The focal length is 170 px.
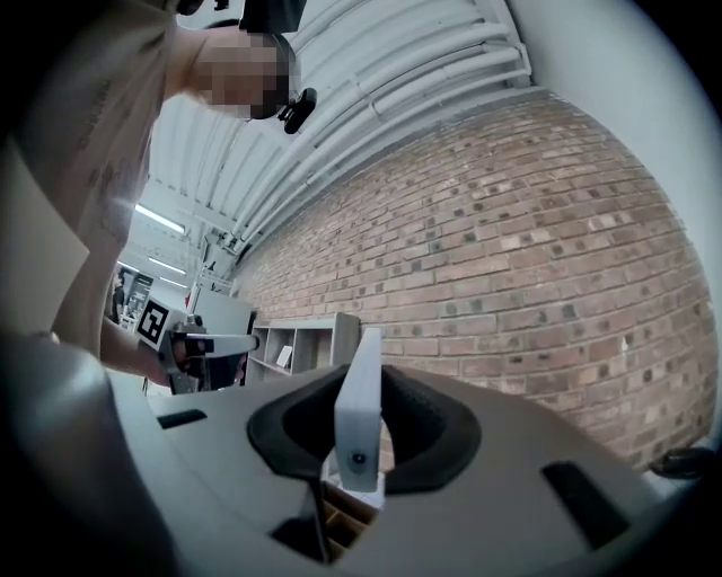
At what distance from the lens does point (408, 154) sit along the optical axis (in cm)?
89.1

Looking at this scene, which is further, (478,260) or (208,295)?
(208,295)

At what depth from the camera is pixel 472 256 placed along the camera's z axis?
0.508 metres

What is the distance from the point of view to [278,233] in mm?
1879

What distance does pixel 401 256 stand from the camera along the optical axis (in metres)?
0.686

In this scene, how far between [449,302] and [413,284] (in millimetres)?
148

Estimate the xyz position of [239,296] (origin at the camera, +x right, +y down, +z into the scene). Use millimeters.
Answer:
(-1831, 213, 2174)

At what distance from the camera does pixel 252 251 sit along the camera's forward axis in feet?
8.386

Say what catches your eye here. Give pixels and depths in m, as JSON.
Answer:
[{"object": "remote control", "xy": [361, 389], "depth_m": 0.078}]

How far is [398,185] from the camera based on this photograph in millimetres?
844

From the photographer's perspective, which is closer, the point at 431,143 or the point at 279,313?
the point at 431,143

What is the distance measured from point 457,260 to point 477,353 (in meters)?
0.300

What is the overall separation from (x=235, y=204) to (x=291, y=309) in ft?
7.428

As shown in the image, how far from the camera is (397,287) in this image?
0.647m

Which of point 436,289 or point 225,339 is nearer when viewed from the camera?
point 225,339

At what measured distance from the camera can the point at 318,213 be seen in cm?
133.8

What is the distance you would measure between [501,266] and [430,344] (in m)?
0.328

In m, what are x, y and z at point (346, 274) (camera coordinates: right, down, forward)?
(-0.090, -0.041, 0.853)
